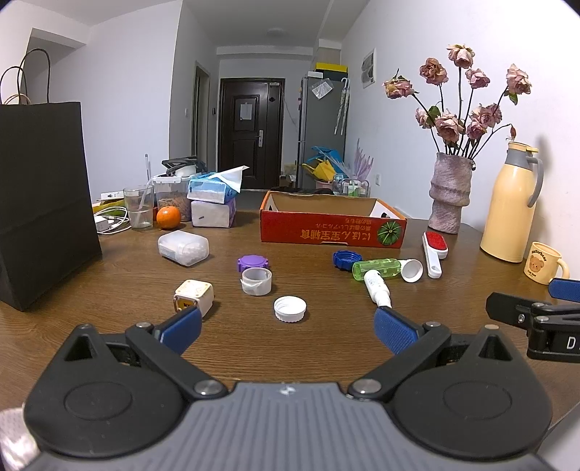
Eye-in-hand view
what is distance between the purple lid at (246,262) and the blue cap at (343,259)
About 18.1 cm apart.

Tell me how wide the white cap at (290,308) is.
Somewhere near 4.0 cm.

Which is farther out, the white cap at (290,308) or the blue cap at (343,259)?
It's the blue cap.

